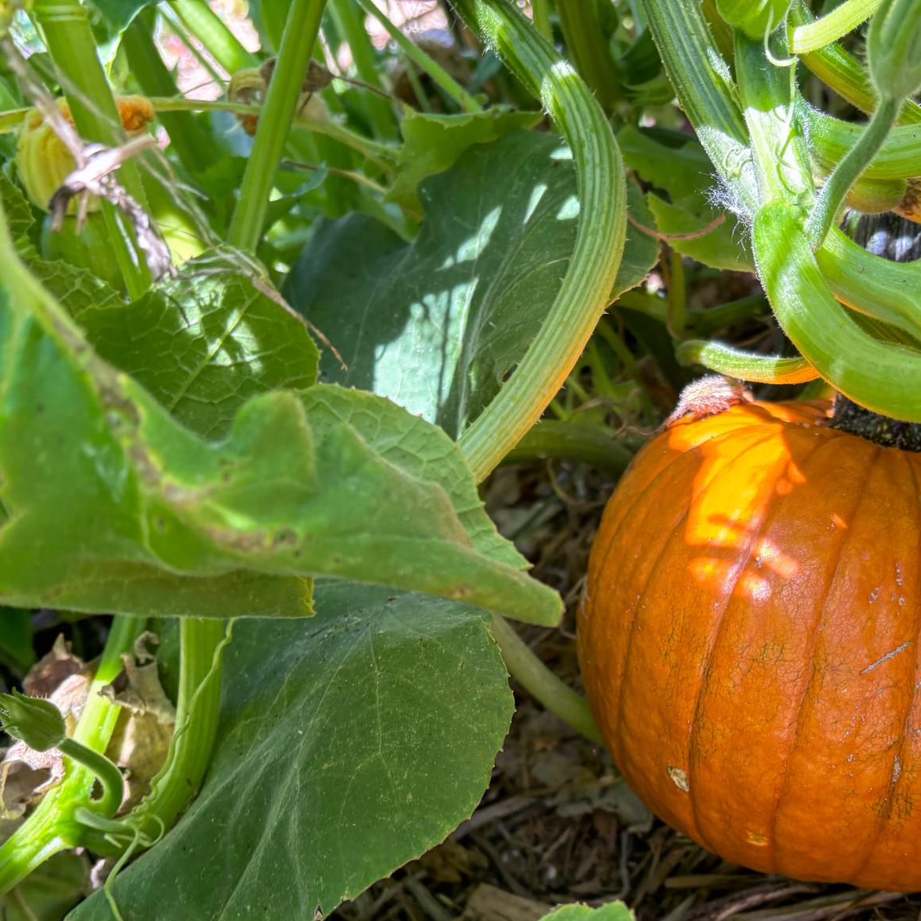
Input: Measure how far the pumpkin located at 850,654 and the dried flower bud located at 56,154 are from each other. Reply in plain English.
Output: Approximately 42.0 cm.
